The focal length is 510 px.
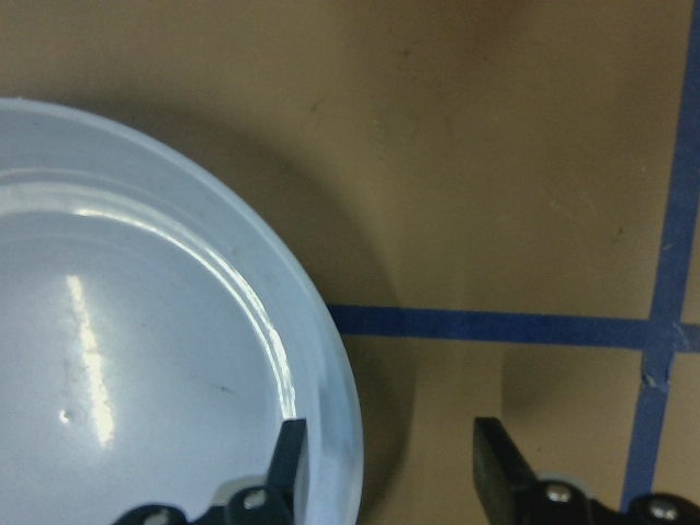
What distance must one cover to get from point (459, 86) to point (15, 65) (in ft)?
0.446

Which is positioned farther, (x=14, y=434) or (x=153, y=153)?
(x=14, y=434)

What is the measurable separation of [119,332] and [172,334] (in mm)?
18

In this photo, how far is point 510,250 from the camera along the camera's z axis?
0.160 m

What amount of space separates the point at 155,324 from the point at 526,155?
0.128m

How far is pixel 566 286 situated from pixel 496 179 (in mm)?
41

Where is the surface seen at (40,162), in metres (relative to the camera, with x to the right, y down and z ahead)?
(-0.091, -0.029, 0.149)

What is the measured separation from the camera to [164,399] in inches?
6.64

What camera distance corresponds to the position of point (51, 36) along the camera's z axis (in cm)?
15.5

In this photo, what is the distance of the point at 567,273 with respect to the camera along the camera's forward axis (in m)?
0.160

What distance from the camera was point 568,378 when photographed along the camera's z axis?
0.545 feet

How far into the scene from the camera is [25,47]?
0.156 metres

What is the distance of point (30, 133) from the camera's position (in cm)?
14.2

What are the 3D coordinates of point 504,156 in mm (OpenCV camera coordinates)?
(47, -32, 155)

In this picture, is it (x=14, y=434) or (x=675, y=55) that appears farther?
(x=14, y=434)

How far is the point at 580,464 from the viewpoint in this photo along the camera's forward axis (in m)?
0.171

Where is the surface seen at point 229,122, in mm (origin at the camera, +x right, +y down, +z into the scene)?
(-37, -43, 157)

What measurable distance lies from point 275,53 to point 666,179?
0.408 feet

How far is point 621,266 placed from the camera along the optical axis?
0.523ft

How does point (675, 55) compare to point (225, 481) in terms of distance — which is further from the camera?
point (225, 481)

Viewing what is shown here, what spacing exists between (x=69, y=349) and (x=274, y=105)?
10.3 centimetres
